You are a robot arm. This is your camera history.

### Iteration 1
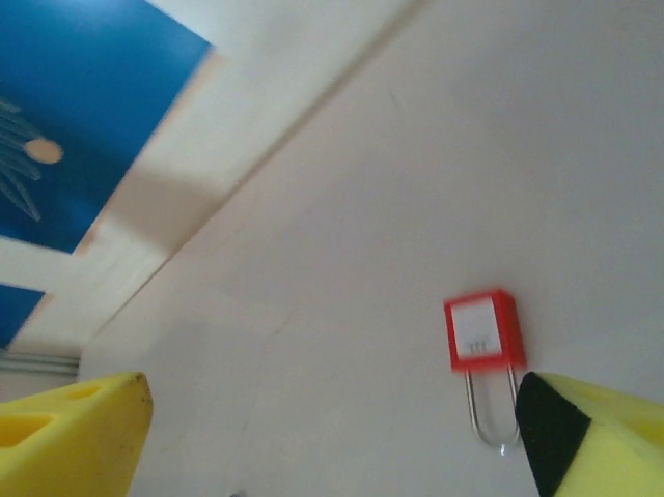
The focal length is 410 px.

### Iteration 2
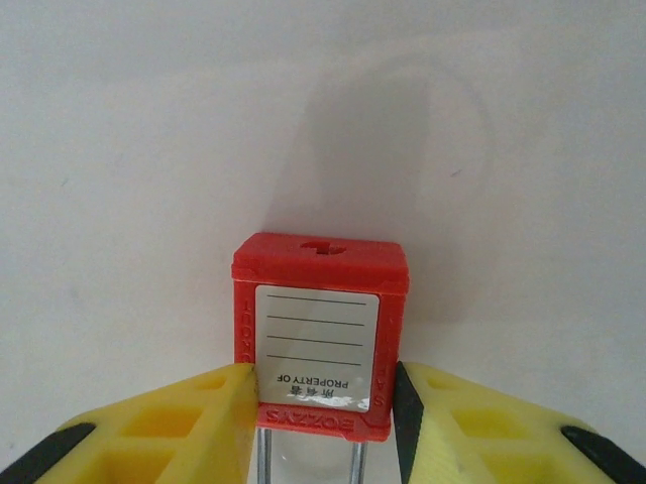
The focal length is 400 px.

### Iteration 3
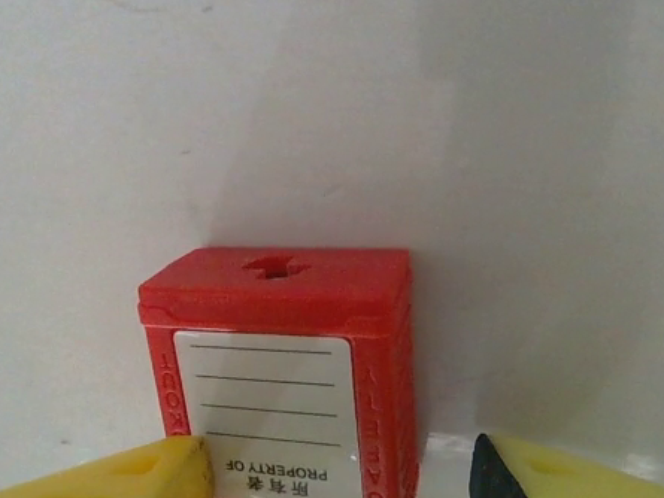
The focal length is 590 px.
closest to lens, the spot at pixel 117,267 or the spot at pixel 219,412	the spot at pixel 219,412
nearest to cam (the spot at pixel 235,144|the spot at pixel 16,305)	the spot at pixel 235,144
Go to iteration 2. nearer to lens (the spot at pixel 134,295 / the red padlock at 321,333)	the red padlock at 321,333
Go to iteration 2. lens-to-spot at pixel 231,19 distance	90 mm
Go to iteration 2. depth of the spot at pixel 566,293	101 mm
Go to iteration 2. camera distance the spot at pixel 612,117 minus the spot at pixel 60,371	-34 mm
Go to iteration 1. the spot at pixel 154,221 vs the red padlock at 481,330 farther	the spot at pixel 154,221
